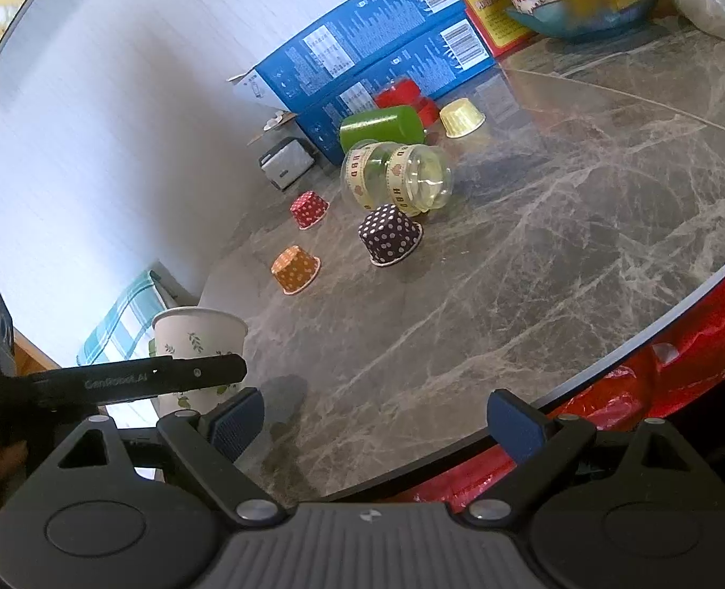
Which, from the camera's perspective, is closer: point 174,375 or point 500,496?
point 500,496

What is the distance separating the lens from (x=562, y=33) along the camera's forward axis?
1.212 feet

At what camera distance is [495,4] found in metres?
0.470

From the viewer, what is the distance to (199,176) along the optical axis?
829 millimetres

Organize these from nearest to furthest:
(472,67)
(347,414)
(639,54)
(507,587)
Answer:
1. (507,587)
2. (347,414)
3. (639,54)
4. (472,67)

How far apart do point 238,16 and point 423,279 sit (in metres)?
0.735

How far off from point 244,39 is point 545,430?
2.828ft

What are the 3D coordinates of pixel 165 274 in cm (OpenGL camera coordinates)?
(-51.9, 5.5, -95.7)

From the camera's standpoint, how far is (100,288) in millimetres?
954

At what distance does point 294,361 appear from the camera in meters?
0.306

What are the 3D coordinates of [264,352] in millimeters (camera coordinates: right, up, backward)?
(-88, -52, -347)

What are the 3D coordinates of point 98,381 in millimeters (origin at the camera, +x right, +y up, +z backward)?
(-128, -41, -158)

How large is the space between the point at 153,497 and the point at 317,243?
39.2 cm

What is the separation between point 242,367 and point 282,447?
0.066 meters

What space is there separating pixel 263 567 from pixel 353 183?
31.2 centimetres

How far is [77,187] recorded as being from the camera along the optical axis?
788 millimetres

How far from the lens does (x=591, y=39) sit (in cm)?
36.4

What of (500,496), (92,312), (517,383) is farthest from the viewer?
(92,312)

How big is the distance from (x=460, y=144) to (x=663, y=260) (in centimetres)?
26.9

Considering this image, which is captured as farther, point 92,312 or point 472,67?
point 92,312

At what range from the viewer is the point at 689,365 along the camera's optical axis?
0.279 metres

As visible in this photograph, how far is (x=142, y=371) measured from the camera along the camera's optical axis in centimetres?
17.4

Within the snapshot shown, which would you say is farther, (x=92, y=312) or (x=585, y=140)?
(x=92, y=312)
